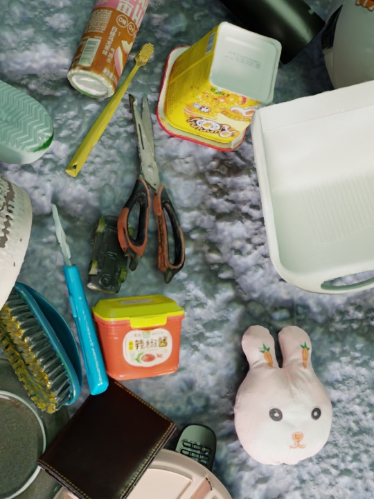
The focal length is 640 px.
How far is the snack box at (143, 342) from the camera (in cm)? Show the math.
Opposite edges: (92, 313), (184, 313)
True size ≈ 10.0 cm
Apparent size = 184 − 92 = 92 px
Distance from the camera = focal length × true size / apparent size = 640 × 10.0 / 92 = 69.6 cm
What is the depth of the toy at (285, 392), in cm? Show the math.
Opposite edges: (287, 325), (287, 464)
True size ≈ 16.1 cm
Apparent size = 464 − 325 = 139 px
Distance from the camera = focal length × true size / apparent size = 640 × 16.1 / 139 = 74.1 cm
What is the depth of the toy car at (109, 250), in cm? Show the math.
Opposite edges: (116, 216), (103, 292)
True size ≈ 8.6 cm
Apparent size = √((116 − 103)² + (292 − 216)²) = 77 px
Distance from the camera = focal length × true size / apparent size = 640 × 8.6 / 77 = 71.5 cm
